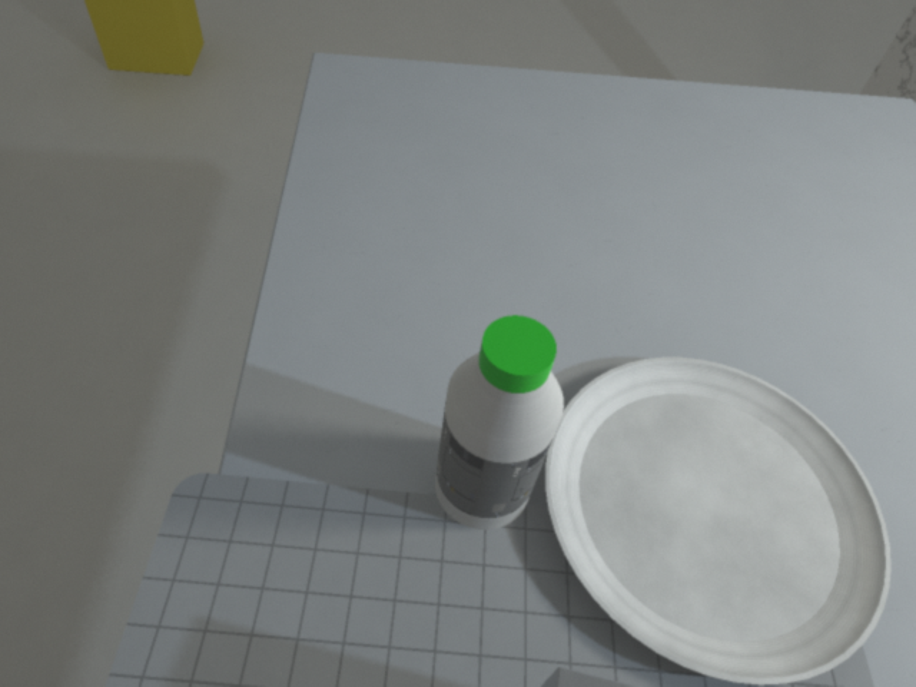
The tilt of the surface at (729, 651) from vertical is 64 degrees.
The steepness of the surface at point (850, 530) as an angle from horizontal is 26 degrees.
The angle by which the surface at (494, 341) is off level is 0 degrees.
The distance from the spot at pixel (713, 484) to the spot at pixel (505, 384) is 178 mm.
